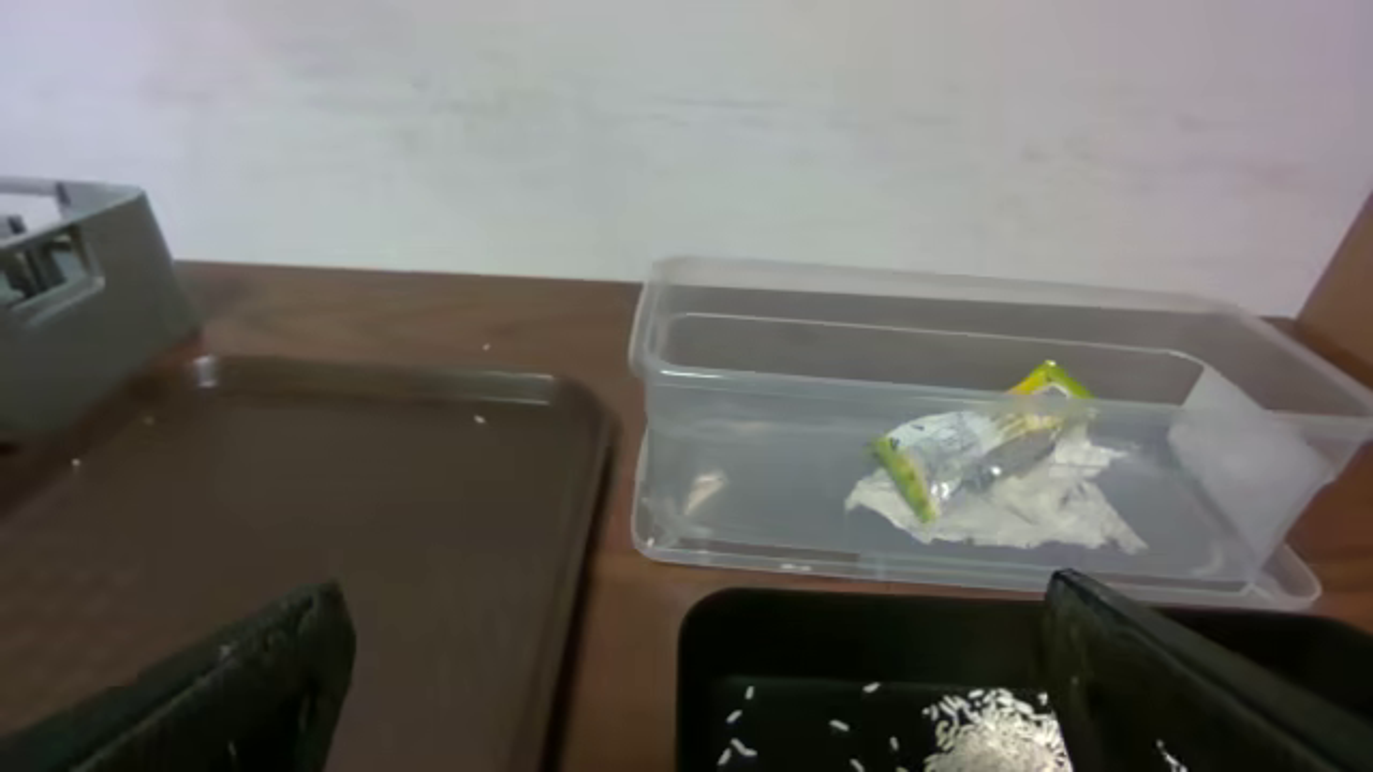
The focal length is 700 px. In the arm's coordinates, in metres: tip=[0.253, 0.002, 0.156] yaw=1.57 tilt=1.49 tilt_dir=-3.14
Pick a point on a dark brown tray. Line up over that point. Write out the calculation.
Dark brown tray: pixel (273, 474)
Spot straight below the gripper: below the picture
Offset right in the picture ≈ -0.217 m
Offset up in the picture ≈ 0.231 m
Picture right, in the arm's axes = (cos(yaw), sin(yaw)) = (cos(1.57), sin(1.57)) = (0.001, 1.000)
Picture up, in the arm's axes = (-sin(yaw), cos(yaw)) = (-1.000, 0.001)
Move = offset right × picture right + offset up × picture up = -0.217 × (0.001, 1.000) + 0.231 × (-1.000, 0.001) = (-0.231, -0.217) m
New position = tip + move = (0.253, 0.002) + (-0.231, -0.217) = (0.022, -0.215) m
Length of the move = √((-0.231)² + (-0.217)²) = 0.317 m
Lined up to begin with (within 0.02 m)? 0.317 ≥ 0.02, so no
